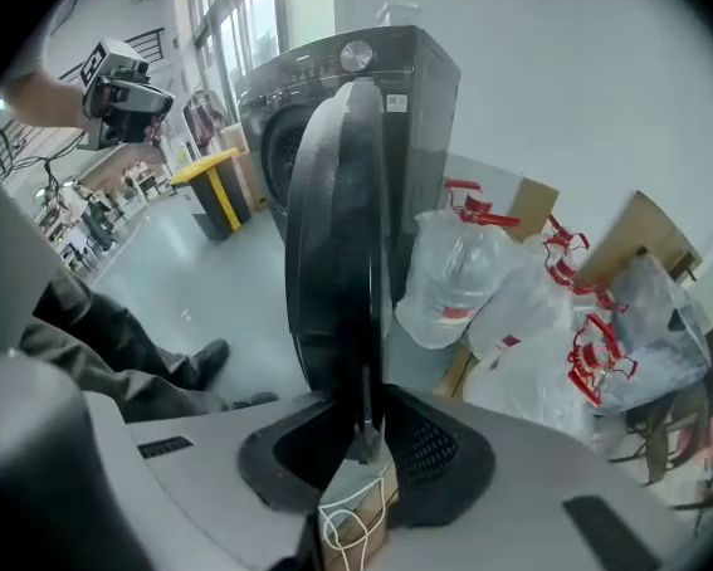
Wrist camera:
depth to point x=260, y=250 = 115.1 centimeters
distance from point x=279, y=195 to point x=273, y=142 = 20.4 centimeters
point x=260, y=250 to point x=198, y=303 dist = 49.2 centimeters
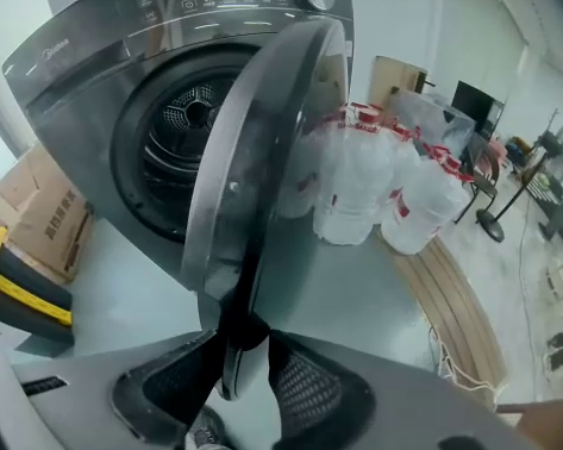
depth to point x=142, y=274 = 68.8 centimeters
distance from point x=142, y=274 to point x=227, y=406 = 70.0 centimeters
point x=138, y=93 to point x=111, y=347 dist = 94.8 centimeters
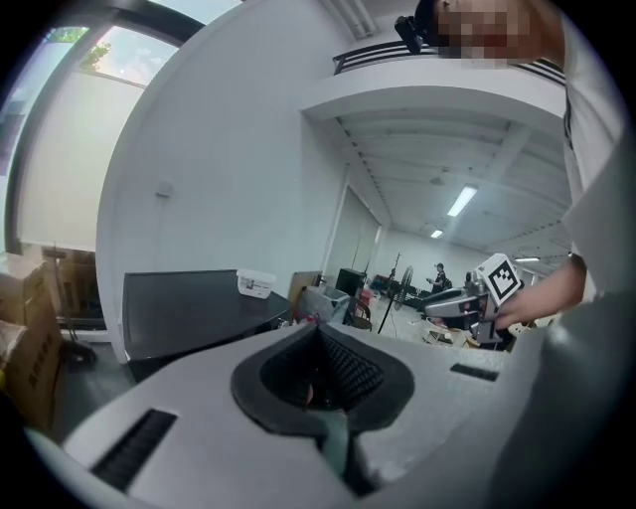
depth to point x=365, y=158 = 222.1 centimeters
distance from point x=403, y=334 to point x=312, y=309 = 220.3 centimeters
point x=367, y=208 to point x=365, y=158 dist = 157.3 centimeters
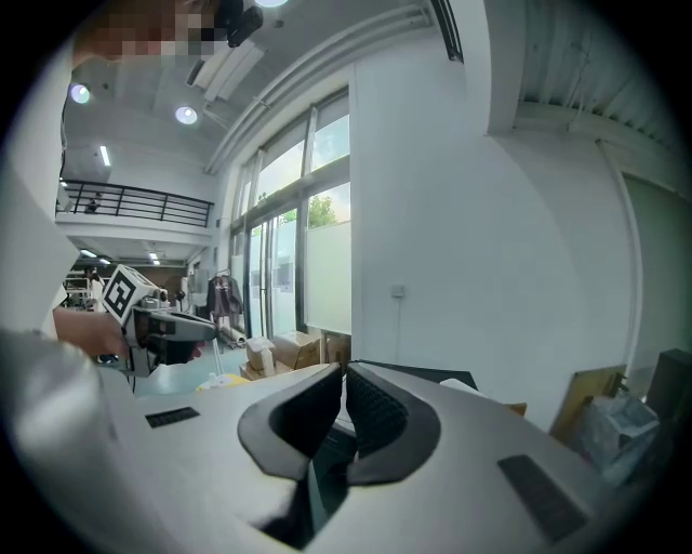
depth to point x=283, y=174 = 247.6 centimeters
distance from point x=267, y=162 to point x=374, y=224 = 329.0 centimeters
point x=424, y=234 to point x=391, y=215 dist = 28.3 centimeters
